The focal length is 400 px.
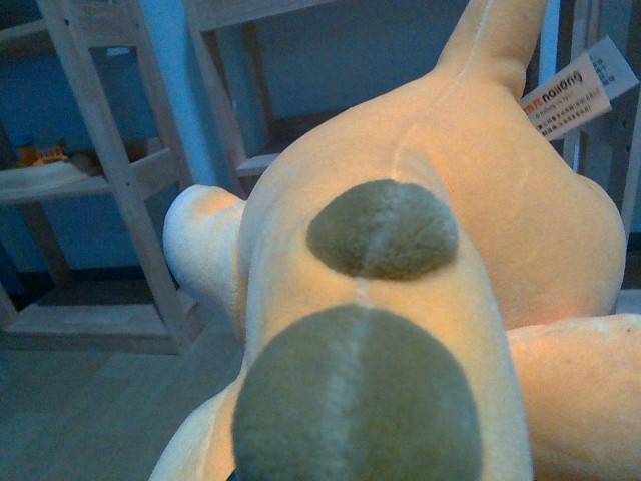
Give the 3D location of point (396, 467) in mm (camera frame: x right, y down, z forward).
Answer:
(9, 26, 47)

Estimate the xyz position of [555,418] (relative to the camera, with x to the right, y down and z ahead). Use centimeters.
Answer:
(5.0, 3.7, 8.4)

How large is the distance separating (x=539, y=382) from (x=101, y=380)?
1.127 m

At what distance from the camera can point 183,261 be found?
0.452 ft

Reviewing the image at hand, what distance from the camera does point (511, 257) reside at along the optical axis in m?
0.102

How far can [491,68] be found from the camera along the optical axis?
0.129 meters

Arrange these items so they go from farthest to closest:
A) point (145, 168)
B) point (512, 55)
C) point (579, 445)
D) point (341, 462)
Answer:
point (145, 168) > point (512, 55) > point (579, 445) > point (341, 462)

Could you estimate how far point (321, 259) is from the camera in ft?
0.205

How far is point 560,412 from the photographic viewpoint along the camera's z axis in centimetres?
8.3

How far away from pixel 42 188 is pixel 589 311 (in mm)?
1172

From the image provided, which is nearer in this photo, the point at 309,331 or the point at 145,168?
the point at 309,331

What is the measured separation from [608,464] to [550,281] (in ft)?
0.140

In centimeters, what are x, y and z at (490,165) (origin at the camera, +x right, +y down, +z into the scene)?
(4.5, -2.1, 10.6)

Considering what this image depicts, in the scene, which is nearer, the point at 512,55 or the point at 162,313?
the point at 512,55

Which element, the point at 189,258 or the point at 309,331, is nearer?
the point at 309,331

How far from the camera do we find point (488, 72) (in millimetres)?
129

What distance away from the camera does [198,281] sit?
130 millimetres

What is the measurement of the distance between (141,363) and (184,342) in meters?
0.116

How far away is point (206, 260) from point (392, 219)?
0.083 metres

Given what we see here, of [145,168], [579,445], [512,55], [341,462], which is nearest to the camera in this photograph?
[341,462]

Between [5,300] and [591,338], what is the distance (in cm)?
157.9

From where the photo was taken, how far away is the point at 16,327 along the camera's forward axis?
3.952 feet

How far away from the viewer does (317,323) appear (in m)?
0.057
